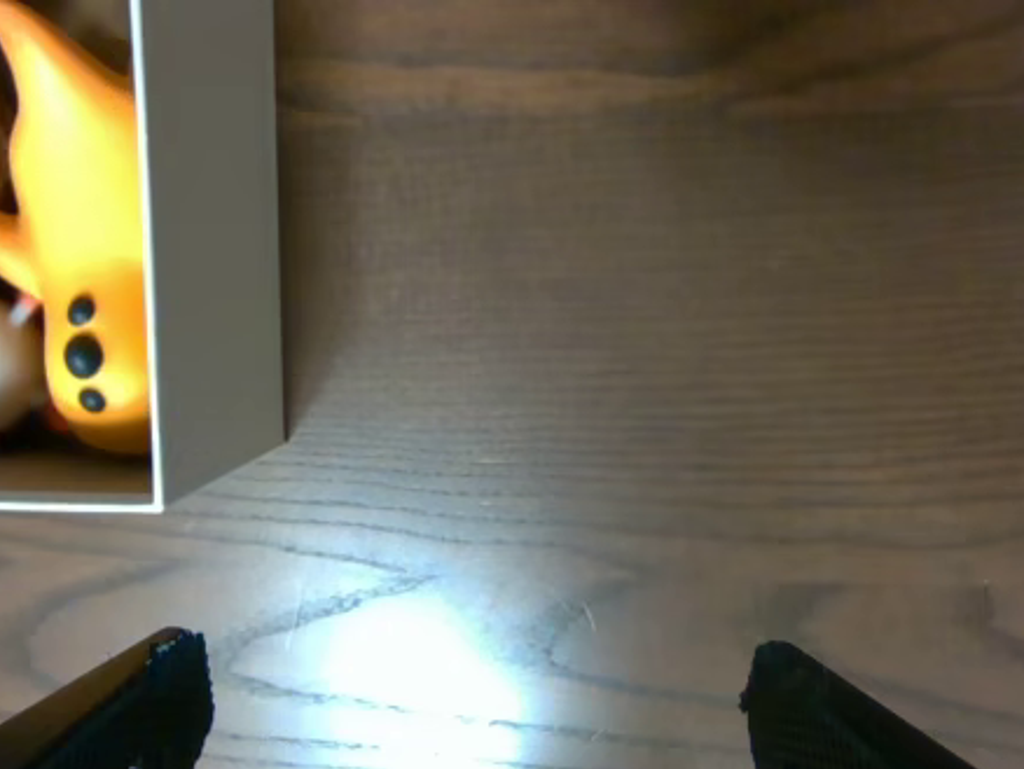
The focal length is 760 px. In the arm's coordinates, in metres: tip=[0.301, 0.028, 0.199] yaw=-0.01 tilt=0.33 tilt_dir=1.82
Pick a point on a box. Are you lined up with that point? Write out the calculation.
Box: pixel (202, 38)
Going straight down, the gripper lands at: (520, 449)
Error right in the image: about -0.096 m
Error up in the image: about 0.134 m
Image right, in the arm's axes = (cos(yaw), sin(yaw)) = (cos(-0.01), sin(-0.01)) = (1.000, -0.010)
Image up, in the arm's axes = (-sin(yaw), cos(yaw)) = (0.010, 1.000)
Move = error right * image right + error up * image up = -0.096 * (1.000, -0.010) + 0.134 * (0.010, 1.000) = (-0.095, 0.135) m
Goal = tip + move = (0.301, 0.028) + (-0.095, 0.135) = (0.206, 0.163) m
Distance to move = sqrt((-0.095)^2 + 0.135^2) = 0.165 m
Lined up (within 0.02 m)? 0.165 >= 0.02, so no
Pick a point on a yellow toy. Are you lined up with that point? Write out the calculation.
Yellow toy: pixel (61, 248)
Going straight down, the gripper lands at: (520, 449)
Error right in the image: about -0.148 m
Error up in the image: about 0.073 m
Image right, in the arm's axes = (cos(yaw), sin(yaw)) = (cos(-0.01), sin(-0.01)) = (1.000, -0.010)
Image up, in the arm's axes = (-sin(yaw), cos(yaw)) = (0.010, 1.000)
Move = error right * image right + error up * image up = -0.148 * (1.000, -0.010) + 0.073 * (0.010, 1.000) = (-0.147, 0.074) m
Goal = tip + move = (0.301, 0.028) + (-0.147, 0.074) = (0.154, 0.102) m
Distance to move = sqrt((-0.147)^2 + 0.074^2) = 0.165 m
Lined up (within 0.02 m)? 0.165 >= 0.02, so no
